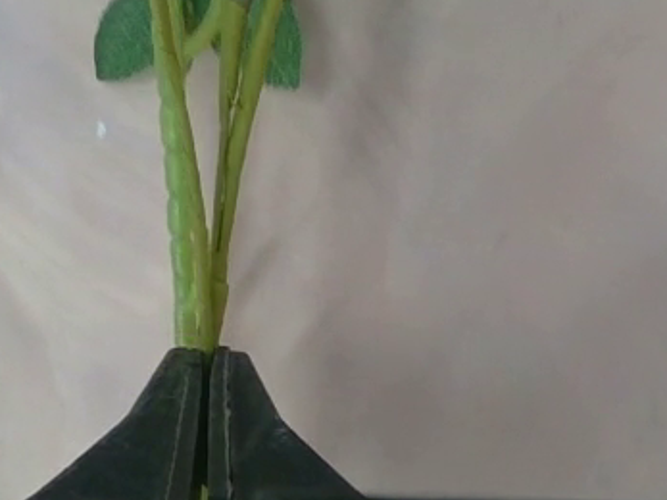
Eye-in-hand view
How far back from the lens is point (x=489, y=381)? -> Approximately 0.172 metres.
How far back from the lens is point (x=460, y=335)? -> Approximately 0.174 metres.
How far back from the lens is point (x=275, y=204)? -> Approximately 0.183 metres.
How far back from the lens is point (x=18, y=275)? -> Approximately 0.196 metres.
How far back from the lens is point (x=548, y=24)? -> Approximately 0.172 metres.
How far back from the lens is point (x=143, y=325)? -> Approximately 0.189 metres.
